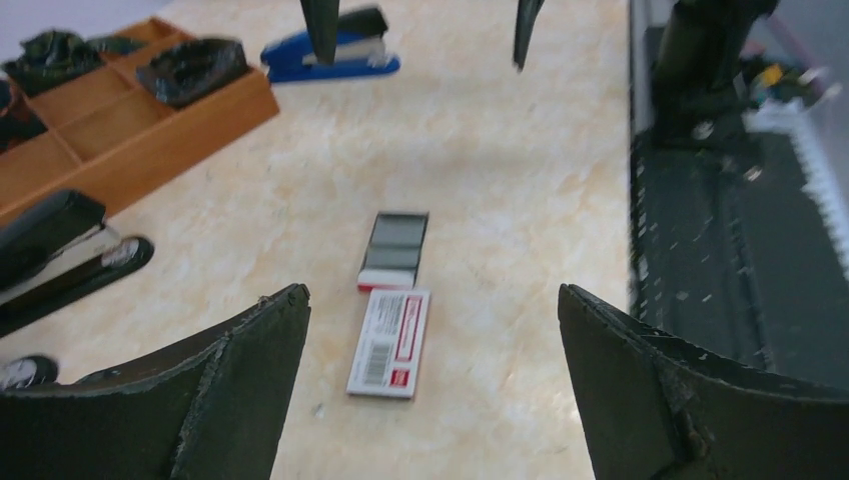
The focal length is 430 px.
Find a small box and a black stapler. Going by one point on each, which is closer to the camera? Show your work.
Small box: at (384, 370), depth ≈ 24.4 cm
Black stapler: at (66, 255), depth ≈ 30.5 cm
Compare the depths: 24.4 < 30.5
Closer to the camera: small box
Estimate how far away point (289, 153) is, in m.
0.404
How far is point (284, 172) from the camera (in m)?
0.387
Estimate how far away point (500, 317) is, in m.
0.272
